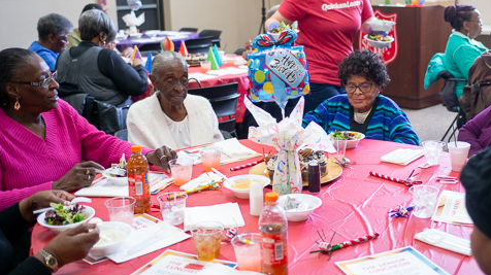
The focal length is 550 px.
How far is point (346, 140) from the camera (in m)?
2.740
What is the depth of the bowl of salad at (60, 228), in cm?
185.4
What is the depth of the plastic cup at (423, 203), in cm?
195.0
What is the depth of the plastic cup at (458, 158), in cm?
238.1
